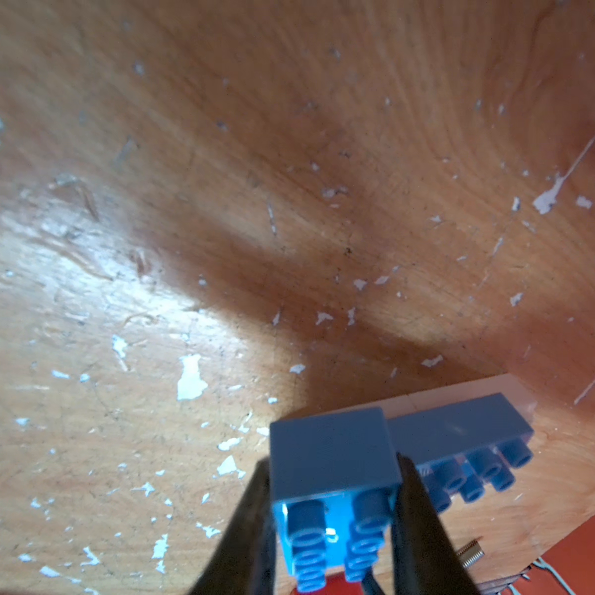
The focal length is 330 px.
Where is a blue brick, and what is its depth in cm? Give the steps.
Location: (335, 472)
Endpoints: (273, 509), (395, 491)
Size in pixels = sqrt((395 - 273)**2 + (509 - 491)**2) = 123 px
Physical size ~ 3.0 cm
Depth = focal length * physical size / size in pixels = 330 * 3.0 / 123 = 8.0 cm
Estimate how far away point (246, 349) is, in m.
0.113
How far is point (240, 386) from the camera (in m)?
0.121
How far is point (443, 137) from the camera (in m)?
0.095
